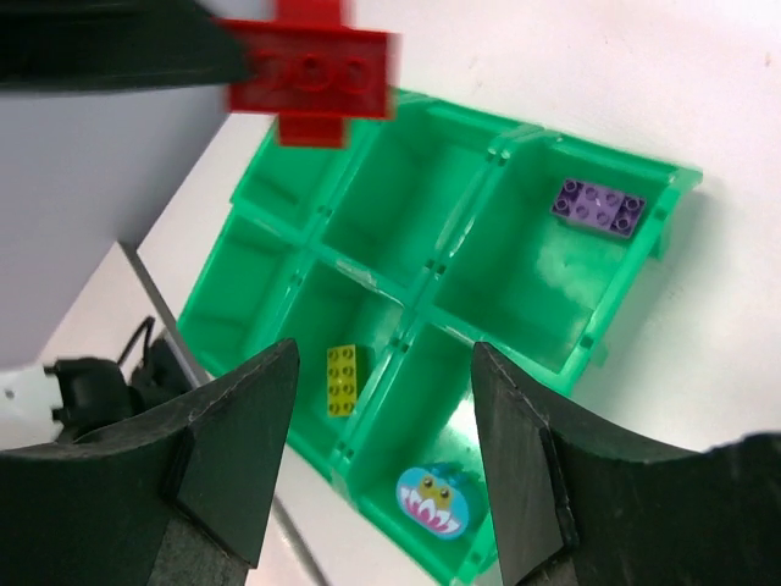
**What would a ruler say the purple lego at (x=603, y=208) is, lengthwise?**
Roughly 2.5 inches.

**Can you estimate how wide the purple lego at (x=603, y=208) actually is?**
Roughly 1.3 inches.

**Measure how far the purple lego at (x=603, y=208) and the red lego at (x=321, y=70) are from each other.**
Roughly 10.2 inches.

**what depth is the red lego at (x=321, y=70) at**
Roughly 7.0 inches.

